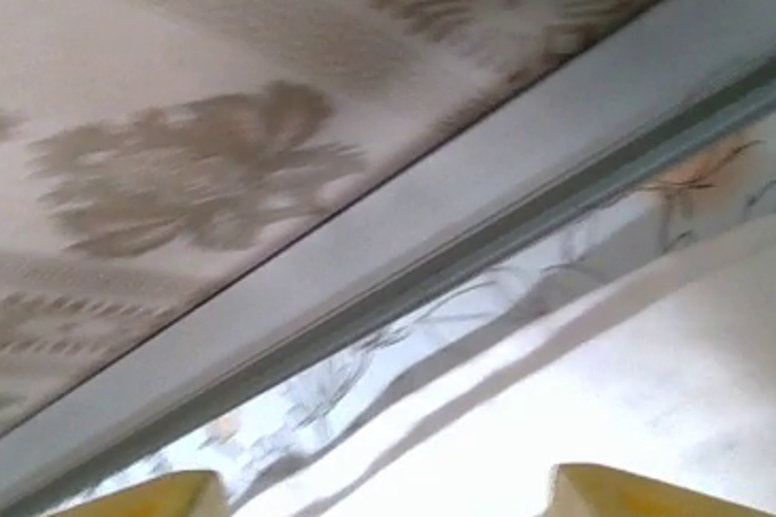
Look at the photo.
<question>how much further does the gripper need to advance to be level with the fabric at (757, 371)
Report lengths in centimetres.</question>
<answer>3 cm.</answer>
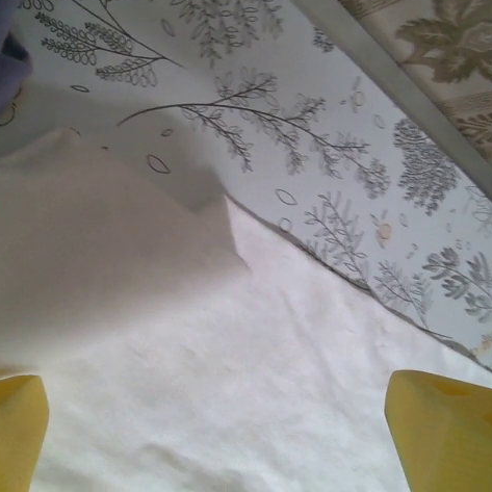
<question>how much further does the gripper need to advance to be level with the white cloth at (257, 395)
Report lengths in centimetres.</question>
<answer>5 cm.</answer>
